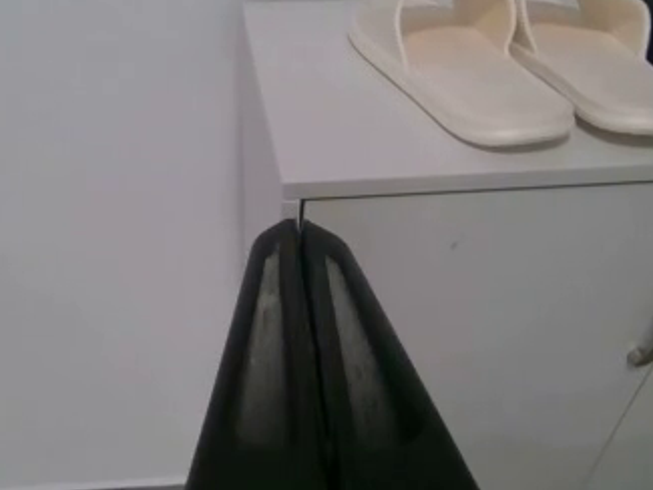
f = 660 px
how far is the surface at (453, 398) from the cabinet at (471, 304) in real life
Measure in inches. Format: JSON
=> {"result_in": 2.8}
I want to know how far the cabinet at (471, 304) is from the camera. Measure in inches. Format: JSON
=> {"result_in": 12.9}
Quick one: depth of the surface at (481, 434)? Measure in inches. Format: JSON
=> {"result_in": 15.8}
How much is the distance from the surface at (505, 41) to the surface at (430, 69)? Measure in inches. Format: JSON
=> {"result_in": 1.9}
